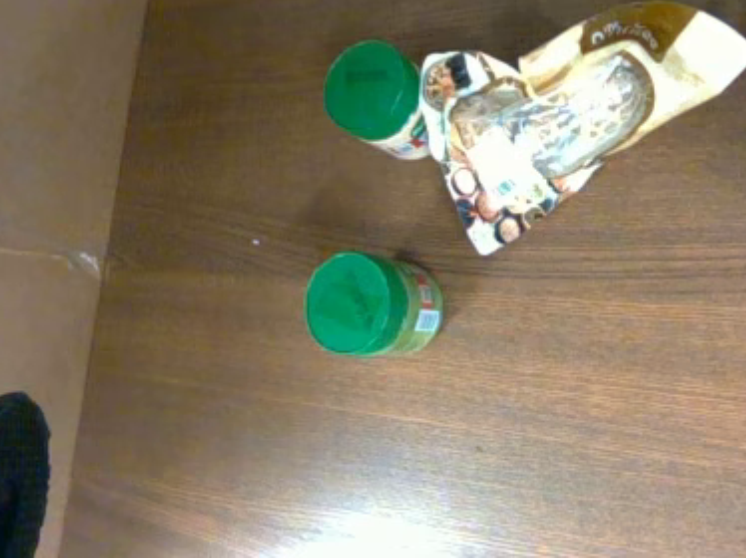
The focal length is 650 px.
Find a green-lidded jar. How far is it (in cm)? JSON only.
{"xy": [373, 297], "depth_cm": 41.0}
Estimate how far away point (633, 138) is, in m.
0.434
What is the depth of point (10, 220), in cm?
56.1
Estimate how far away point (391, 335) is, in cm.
41.8
